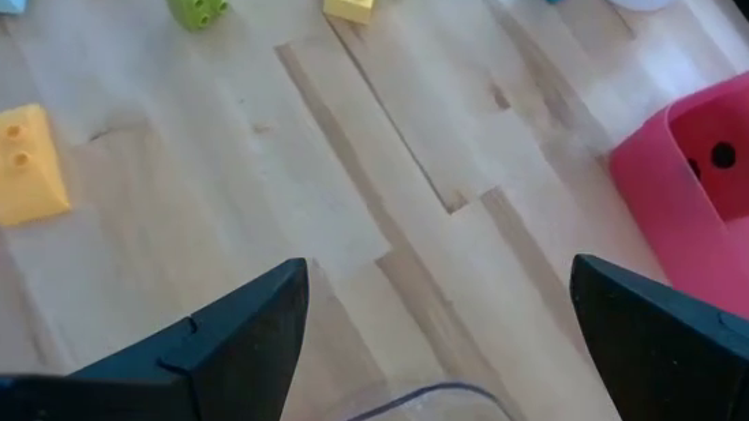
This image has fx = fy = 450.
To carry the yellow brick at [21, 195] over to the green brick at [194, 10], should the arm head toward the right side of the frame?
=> yes
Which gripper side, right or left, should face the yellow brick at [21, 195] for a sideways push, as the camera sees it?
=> left
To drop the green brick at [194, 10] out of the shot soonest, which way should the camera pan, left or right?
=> right
